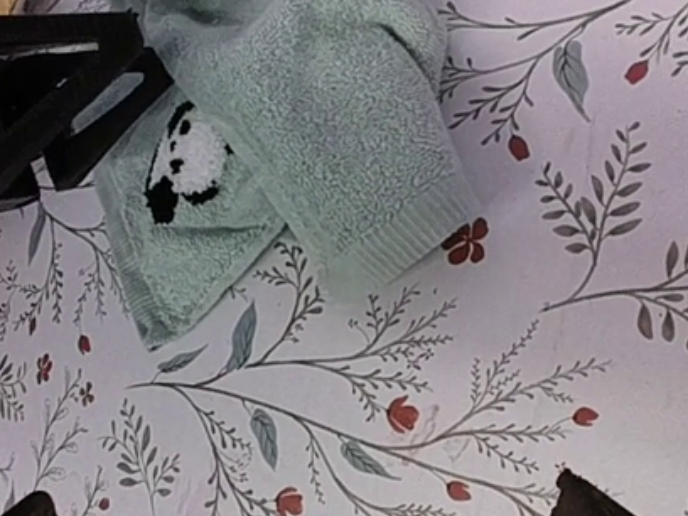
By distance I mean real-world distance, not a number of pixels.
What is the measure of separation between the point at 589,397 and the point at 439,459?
1.97 inches

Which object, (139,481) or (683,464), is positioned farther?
(139,481)

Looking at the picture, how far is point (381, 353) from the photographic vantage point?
0.192 meters

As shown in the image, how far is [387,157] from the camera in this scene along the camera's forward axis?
0.602ft

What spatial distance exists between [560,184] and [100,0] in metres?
0.367

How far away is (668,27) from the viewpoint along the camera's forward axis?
0.169 meters

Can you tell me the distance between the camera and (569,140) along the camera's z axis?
179mm

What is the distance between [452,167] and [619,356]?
0.257 ft

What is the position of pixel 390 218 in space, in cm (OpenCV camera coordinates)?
(1.5, -1.3, 18.4)

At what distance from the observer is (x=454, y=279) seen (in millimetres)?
187

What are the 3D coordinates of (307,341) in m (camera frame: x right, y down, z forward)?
(-0.013, 0.030, 0.207)

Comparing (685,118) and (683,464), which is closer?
(683,464)

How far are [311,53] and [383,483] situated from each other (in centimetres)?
14.7

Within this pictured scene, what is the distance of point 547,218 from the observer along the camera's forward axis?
176 millimetres

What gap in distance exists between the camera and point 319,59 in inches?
7.50

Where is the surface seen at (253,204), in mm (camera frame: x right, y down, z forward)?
(-36, -21, 226)

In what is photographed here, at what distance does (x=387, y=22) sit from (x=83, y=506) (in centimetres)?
25.3

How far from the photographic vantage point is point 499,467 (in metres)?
0.162

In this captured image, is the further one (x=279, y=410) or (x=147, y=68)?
(x=147, y=68)

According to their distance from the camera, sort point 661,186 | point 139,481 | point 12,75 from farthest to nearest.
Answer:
1. point 139,481
2. point 12,75
3. point 661,186

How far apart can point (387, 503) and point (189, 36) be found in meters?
0.194

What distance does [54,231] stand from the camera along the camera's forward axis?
31.3 cm

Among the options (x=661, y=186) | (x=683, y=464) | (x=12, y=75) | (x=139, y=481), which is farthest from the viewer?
(x=139, y=481)
